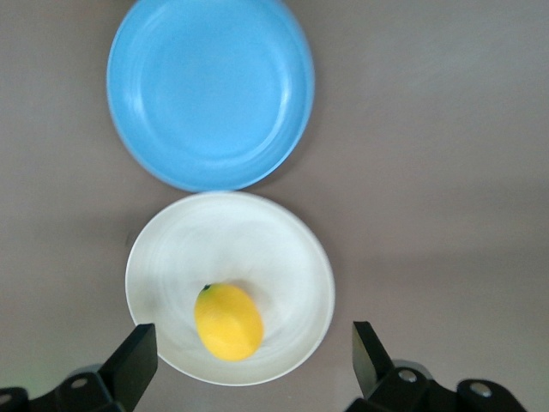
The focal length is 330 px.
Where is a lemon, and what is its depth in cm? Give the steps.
Location: (227, 318)
Opposite edges: (221, 283), (236, 361)
Apparent size = sqrt((236 - 221)^2 + (361 - 283)^2) = 79 px
Physical size ≈ 8.0 cm
Depth = focal length * physical size / apparent size = 330 * 8.0 / 79 = 33.4 cm
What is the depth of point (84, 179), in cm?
36.9
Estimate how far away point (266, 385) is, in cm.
40.4
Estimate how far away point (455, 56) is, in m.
0.31
